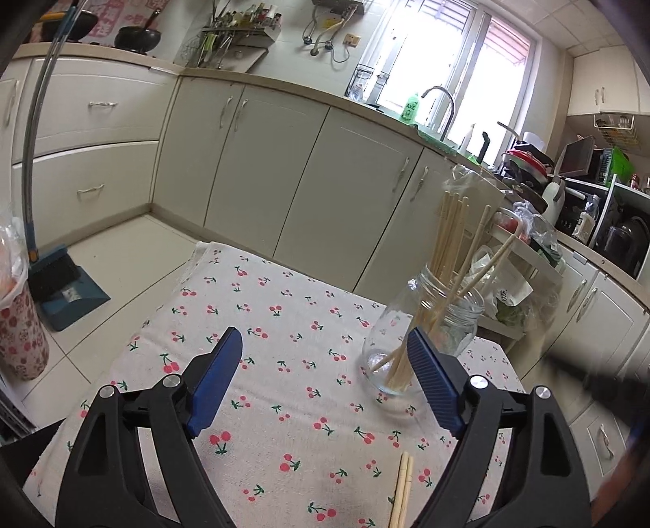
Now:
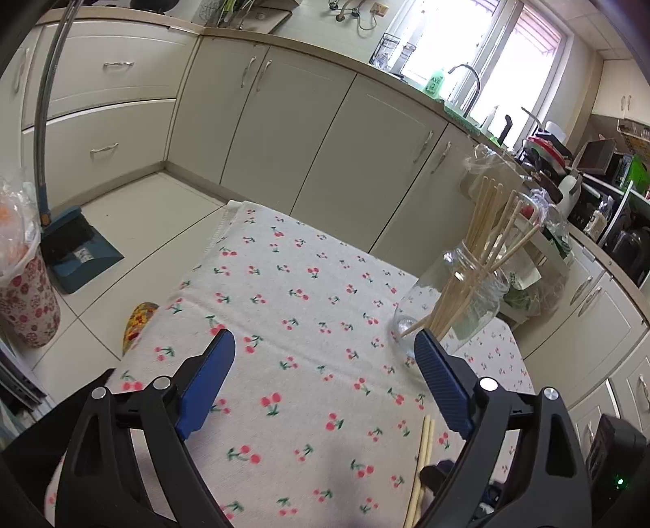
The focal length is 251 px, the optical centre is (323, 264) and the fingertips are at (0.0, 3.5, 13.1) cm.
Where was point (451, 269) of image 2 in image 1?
[417, 297]
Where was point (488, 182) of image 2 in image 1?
[452, 197]
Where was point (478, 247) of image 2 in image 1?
[445, 270]
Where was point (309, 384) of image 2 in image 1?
[263, 424]
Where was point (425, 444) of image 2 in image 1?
[402, 484]
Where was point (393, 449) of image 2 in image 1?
[361, 491]
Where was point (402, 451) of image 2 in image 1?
[372, 492]
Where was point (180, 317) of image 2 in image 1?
[136, 354]
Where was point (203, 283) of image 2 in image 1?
[161, 322]
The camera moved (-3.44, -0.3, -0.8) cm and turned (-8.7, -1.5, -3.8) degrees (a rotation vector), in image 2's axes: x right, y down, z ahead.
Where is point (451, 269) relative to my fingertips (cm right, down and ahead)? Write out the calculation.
Same point in image 1: (417, 297)
Lens distortion: too large to triangulate
Depth ≈ 20.0 cm
Right of the camera ≈ 11.3 cm
Down from the camera ≈ 0.4 cm
Offset = (right, down, depth) − fingertips = (11.3, 0.4, 20.0) − (0.0, 3.5, 13.1) = (11.3, -3.1, 6.9) cm
Would the fingertips close on that exact spot? no
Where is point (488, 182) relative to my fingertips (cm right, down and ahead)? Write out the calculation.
Same point in image 1: (452, 197)
Lens distortion: too large to triangulate
Depth ≈ 19.4 cm
Right of the camera ≈ 16.0 cm
Down from the camera ≈ -7.9 cm
Offset = (right, down, depth) − fingertips = (16.0, -7.9, 19.4) − (0.0, 3.5, 13.1) = (16.0, -11.4, 6.3) cm
Would the fingertips close on that exact spot? no
